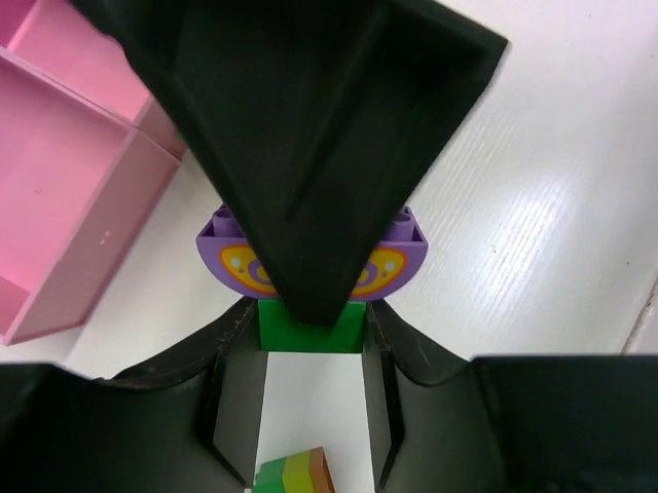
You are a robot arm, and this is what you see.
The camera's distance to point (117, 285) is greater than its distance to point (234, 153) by 223 mm.
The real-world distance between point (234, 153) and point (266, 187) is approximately 10 mm.
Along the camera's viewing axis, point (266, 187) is 89 mm out.
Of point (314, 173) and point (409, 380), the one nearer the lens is point (409, 380).
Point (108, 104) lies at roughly 314 mm from the camera.
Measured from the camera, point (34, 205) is 308 mm away.
